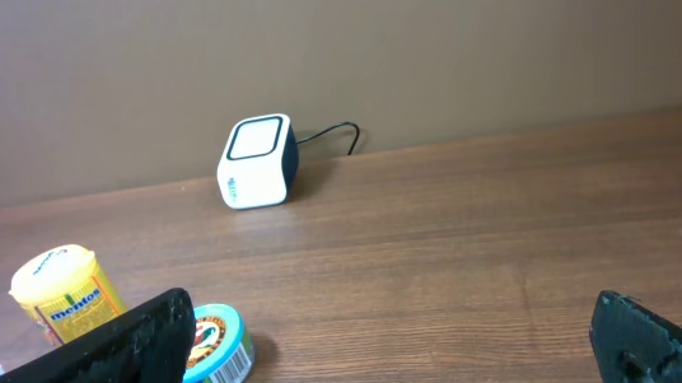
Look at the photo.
Question: Tell me whether the small printed barcode is left or right of the end effector.
Answer: left

Question: Suppose you drive the end effector forward by 30cm. Would you still come up short of the small printed barcode? True or false?
Answer: false

Question: Up or down, and how much, to bring the fingers in line with the small printed barcode in the wrist camera picture? (in cm)
Answer: down 19.1cm

Question: Gripper needs to go left or right to reach the yellow bottle?
Answer: left

Question: How far in front of the end effector tip, along its axis, is the yellow bottle? (in cm)
Answer: ~17.0cm

